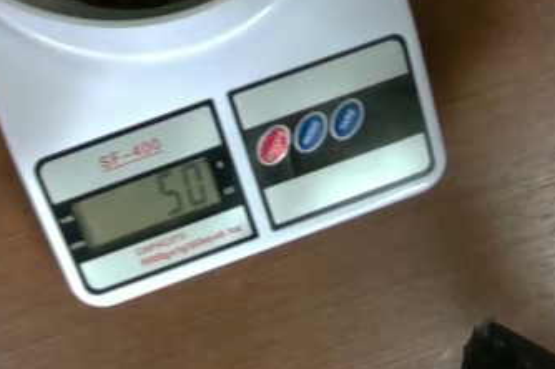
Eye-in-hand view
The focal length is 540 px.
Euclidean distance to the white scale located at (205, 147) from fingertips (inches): 4.3
